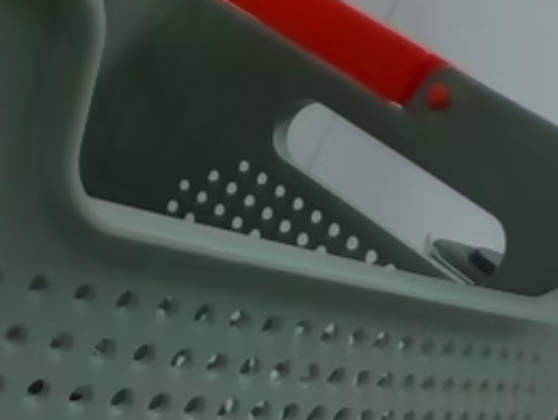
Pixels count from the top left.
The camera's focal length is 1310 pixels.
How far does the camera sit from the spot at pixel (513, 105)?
That's 468mm.
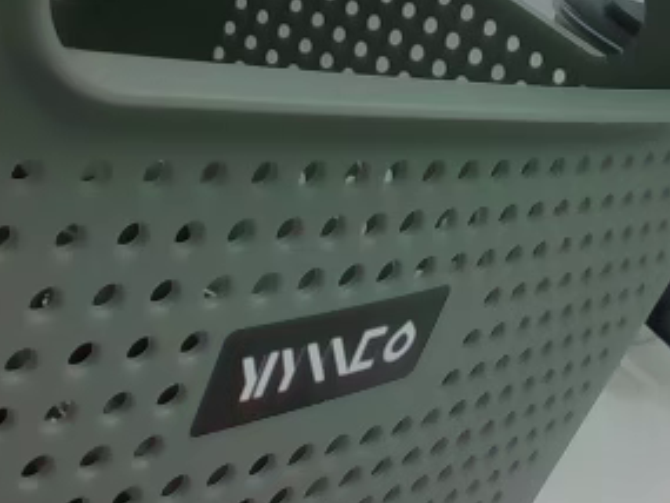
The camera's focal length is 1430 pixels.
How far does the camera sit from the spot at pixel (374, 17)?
That's 466mm.
